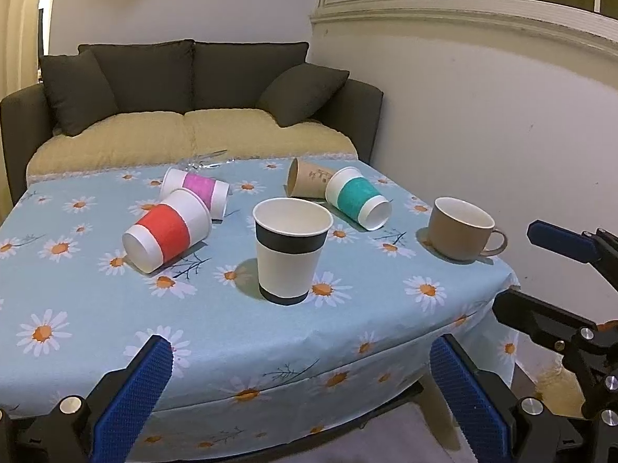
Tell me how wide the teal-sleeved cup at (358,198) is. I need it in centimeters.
6.4
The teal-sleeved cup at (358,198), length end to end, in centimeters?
11.0
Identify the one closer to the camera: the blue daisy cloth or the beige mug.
blue daisy cloth
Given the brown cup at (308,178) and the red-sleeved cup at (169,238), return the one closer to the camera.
red-sleeved cup
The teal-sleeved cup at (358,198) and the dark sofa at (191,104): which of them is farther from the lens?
dark sofa
